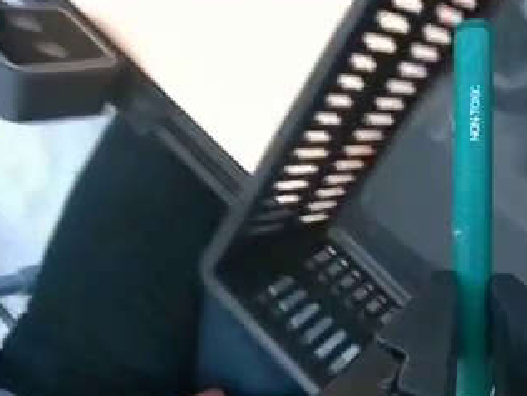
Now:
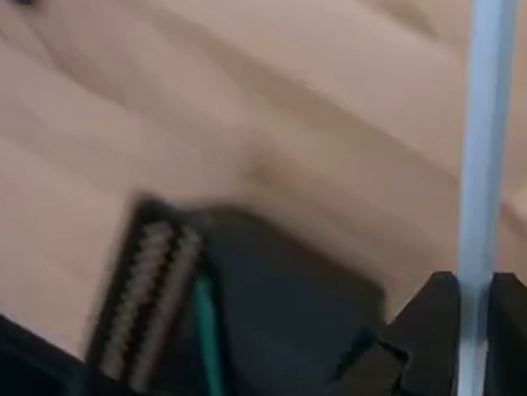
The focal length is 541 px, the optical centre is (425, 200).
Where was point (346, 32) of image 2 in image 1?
out of view
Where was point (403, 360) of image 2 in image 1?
on the gripper
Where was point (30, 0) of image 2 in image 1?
out of view
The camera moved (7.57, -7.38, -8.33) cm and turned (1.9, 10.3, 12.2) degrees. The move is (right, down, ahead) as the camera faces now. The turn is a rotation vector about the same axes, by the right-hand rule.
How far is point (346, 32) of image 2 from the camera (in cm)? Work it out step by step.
In image 1: out of view, so can't triangulate
Depth ≈ 22.1 cm
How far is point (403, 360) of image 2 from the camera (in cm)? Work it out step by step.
In image 1: it moves with the camera, so can't triangulate
Depth ≈ 6.8 cm
